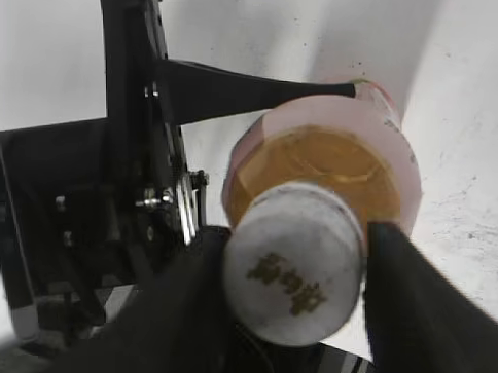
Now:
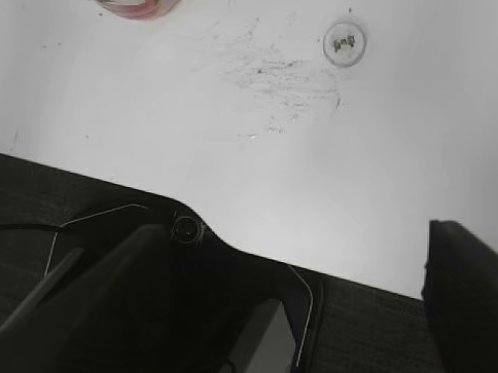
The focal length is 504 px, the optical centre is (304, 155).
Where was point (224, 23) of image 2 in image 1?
[434, 179]
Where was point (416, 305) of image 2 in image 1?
hidden
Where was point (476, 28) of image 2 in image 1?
out of view
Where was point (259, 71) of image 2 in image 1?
[470, 235]
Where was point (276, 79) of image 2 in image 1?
[489, 246]
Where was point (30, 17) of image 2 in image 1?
[207, 156]
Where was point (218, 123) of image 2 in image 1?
hidden
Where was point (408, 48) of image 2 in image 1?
out of view
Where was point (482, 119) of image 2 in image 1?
out of view
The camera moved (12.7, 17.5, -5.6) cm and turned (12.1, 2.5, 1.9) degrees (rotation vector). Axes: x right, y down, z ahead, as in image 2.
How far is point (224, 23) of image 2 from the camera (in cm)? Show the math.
In image 1: (434, 179)
Lens distortion: small
With the camera's turn undone = (434, 179) rotated by (-12.1, -2.5, -1.9) degrees = (417, 283)
Shift in y = 283 - 23 = 260 px
Pixels from centre = 283 - 155 = 128 px
Depth = (focal length * move down - pixels from centre * move ahead) / shift = (504 * 17.5 - 128 * (-5.6)) / 260 = (8820 - (-716.8)) / 260 = 9536.8 / 260 = 36.7 cm
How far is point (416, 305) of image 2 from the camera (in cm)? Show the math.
In image 1: hidden, so can't triangulate
Depth by eye ~ 112.6 cm
